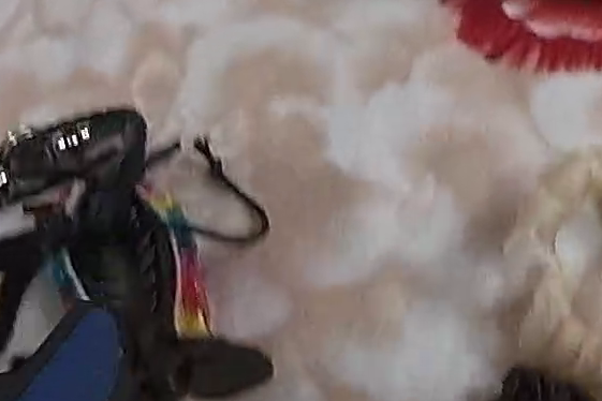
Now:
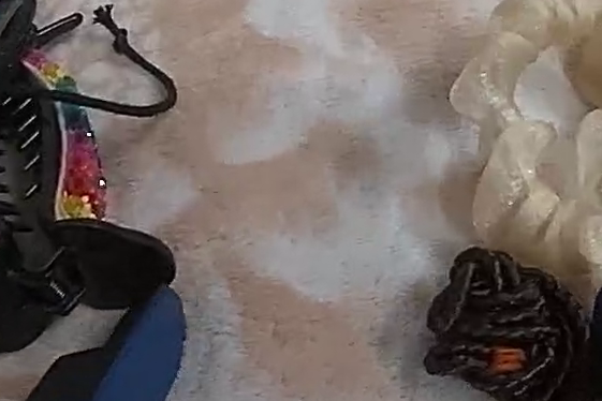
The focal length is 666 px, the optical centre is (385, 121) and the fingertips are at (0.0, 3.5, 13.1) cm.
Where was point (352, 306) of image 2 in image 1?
out of view
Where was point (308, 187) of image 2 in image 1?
[381, 306]
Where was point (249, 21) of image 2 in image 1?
[328, 159]
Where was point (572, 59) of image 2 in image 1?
[601, 201]
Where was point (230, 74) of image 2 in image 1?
[312, 206]
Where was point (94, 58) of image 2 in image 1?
[192, 182]
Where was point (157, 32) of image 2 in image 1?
[248, 164]
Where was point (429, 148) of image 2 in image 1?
[482, 280]
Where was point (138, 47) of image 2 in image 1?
[232, 176]
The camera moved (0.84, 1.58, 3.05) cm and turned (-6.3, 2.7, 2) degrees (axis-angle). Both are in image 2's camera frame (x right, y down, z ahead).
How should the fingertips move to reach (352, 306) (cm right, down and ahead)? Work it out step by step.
In image 1: out of view, so can't triangulate
Depth ≈ 12.1 cm
Right of the camera = (x - centre x) × depth / focal length = (352 - 385) × 12.1 / 666 = -0.6 cm
Down from the camera = (y - centre y) × depth / focal length = (306 - 121) × 12.1 / 666 = 3.4 cm
From the fingertips = (right, down, depth) - fingertips = (-0.6, 3.4, 12.1) - (0.0, 3.5, 13.1) = (-0.6, -0.1, -1.0) cm
If I closed now, would that point be between the fingertips? yes
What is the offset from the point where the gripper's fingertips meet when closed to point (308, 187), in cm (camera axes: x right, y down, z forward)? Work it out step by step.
In image 1: (381, 306)
Lens distortion: small
With the camera's turn undone = (381, 306) rotated by (6.3, -2.7, -2) degrees = (355, 230)
Disparity in x = 355 - 308 = 47 px
Pixels from centre = 355 - 385 = -30 px
Depth = (focal length × move right - pixels from centre × move ahead) / disparity = (666 × 0.84 - (-30) × 3.05) / 47 = (559.44 - (-91.5)) / 47 = 650.94 / 47 = 13.8 cm
Right of the camera = (x - centre x) × depth / focal length = (308 - 385) × 13.8 / 666 = -1.6 cm
Down from the camera = (y - centre y) × depth / focal length = (187 - 121) × 13.8 / 666 = 1.4 cm
From the fingertips = (right, down, depth) - fingertips = (-1.6, 1.4, 13.8) - (0.0, 3.5, 13.1) = (-1.6, -2.1, 0.7) cm
If I closed now, would that point be between the fingertips? no
